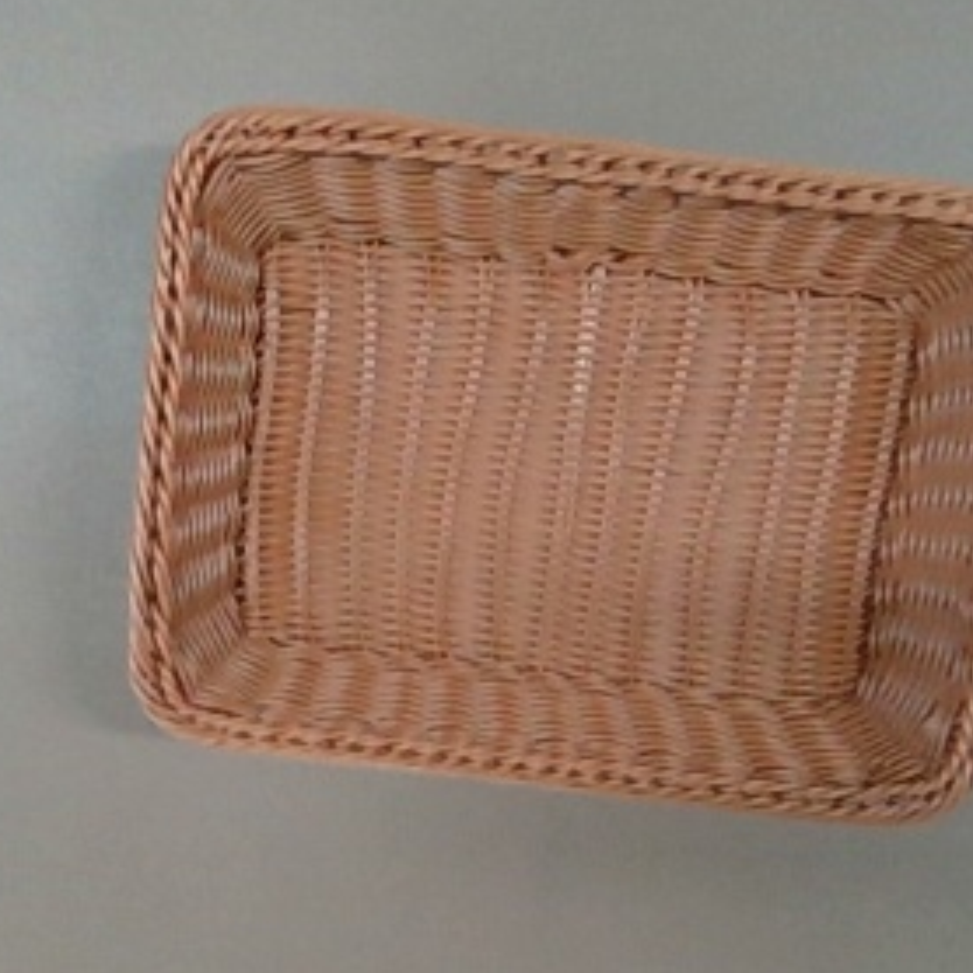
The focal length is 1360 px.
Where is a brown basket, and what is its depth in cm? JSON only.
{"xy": [600, 467], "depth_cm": 58.2}
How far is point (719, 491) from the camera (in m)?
0.582
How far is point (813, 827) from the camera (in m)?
0.610
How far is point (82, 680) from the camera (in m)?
0.606
